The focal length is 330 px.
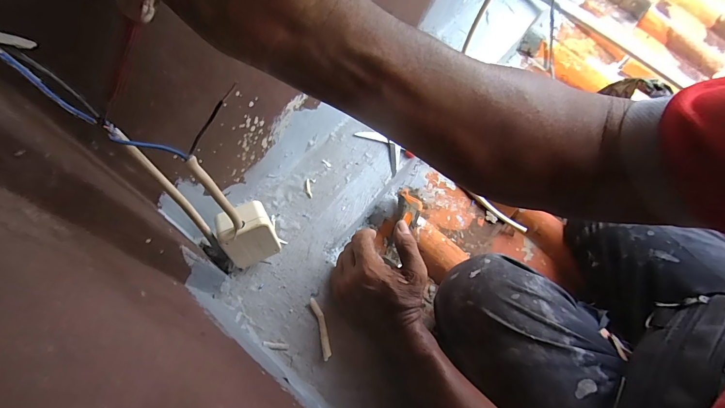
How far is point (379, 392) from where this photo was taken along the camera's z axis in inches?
15.22

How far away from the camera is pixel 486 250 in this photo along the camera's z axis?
1.915ft

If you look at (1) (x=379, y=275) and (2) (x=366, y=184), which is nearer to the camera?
(1) (x=379, y=275)

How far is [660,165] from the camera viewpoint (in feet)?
0.727

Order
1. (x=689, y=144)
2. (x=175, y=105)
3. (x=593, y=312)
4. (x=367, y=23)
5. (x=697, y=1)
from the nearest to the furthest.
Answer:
(x=367, y=23), (x=689, y=144), (x=175, y=105), (x=593, y=312), (x=697, y=1)

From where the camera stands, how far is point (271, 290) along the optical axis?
424 millimetres

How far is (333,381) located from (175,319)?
241mm

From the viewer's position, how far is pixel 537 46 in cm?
75.2

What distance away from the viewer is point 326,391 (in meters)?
0.392

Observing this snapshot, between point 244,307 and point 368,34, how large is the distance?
346 mm

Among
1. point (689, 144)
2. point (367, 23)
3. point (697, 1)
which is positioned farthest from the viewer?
point (697, 1)

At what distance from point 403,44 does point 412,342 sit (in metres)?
0.307

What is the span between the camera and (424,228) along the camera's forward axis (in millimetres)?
544

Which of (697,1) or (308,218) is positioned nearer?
(308,218)

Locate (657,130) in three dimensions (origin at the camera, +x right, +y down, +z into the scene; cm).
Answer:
(19.9, -4.9, 22.4)

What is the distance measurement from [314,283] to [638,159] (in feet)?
1.174

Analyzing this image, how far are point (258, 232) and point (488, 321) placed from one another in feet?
0.894

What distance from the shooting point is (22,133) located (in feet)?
0.533

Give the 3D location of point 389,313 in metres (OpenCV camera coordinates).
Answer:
(0.031, 0.128, 0.389)

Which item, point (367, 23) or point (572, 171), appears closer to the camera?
point (367, 23)

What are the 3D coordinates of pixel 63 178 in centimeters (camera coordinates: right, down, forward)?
(-16.7, -1.4, 18.6)

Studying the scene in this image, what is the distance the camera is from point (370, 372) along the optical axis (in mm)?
399

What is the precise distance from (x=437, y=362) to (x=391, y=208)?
0.845 feet
